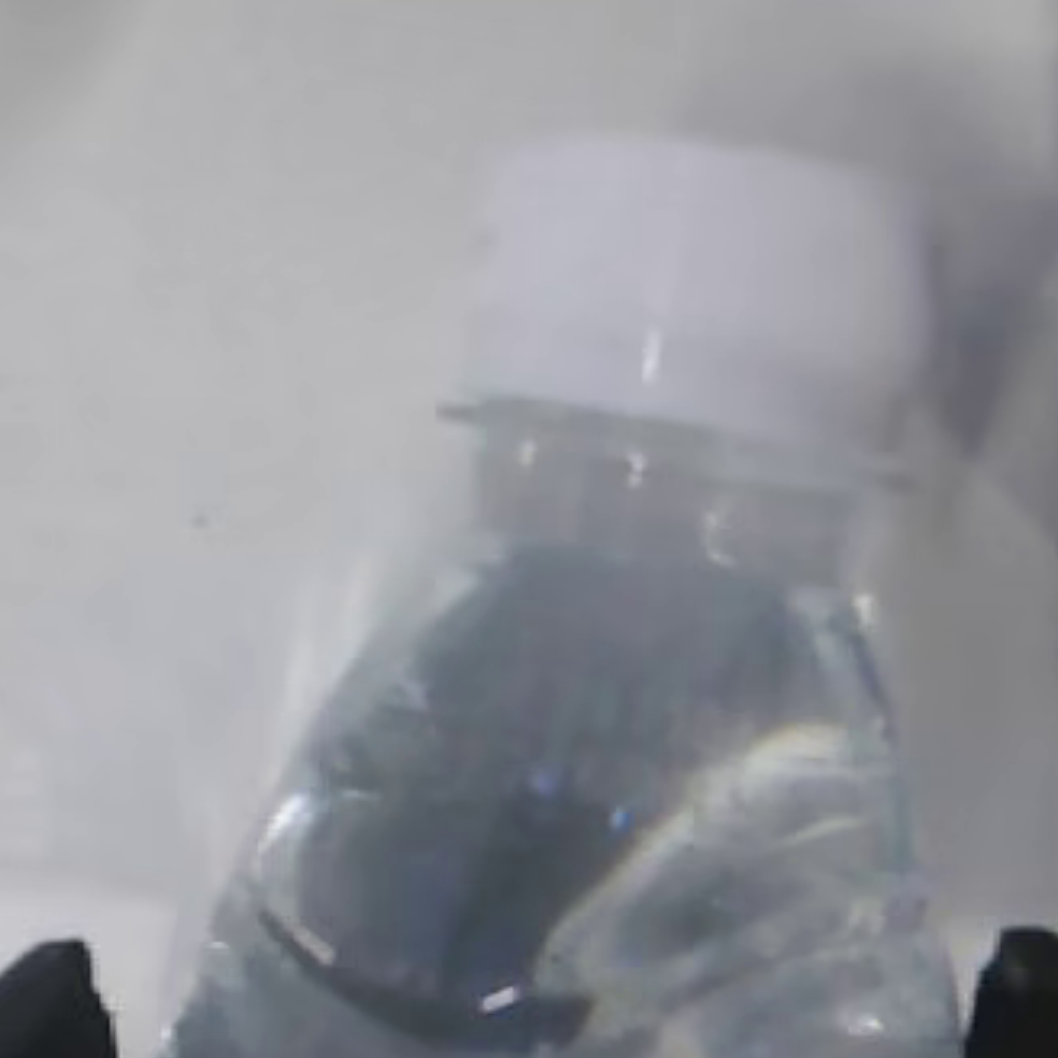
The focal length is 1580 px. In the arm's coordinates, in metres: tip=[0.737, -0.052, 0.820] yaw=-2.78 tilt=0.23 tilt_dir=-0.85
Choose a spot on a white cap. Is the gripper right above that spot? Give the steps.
White cap: pixel (678, 282)
Going straight down, the gripper lands at: (549, 861)
Offset right in the image ≈ 0.011 m
Offset up in the image ≈ 0.052 m
Image right, in the arm's axes = (cos(yaw), sin(yaw)) = (cos(-2.78), sin(-2.78)) = (-0.935, -0.354)
Image up, in the arm's axes = (-sin(yaw), cos(yaw)) = (0.354, -0.935)
Move = offset right × image right + offset up × image up = 0.011 × (-0.935, -0.354) + 0.052 × (0.354, -0.935) = (0.008, -0.053) m
Target = tip + move = (0.737, -0.052) + (0.008, -0.053) = (0.745, -0.105) m
Length of the move = √(0.008² + (-0.053)²) = 0.054 m
Lined up (within 0.02 m)? 0.054 ≥ 0.02, so no
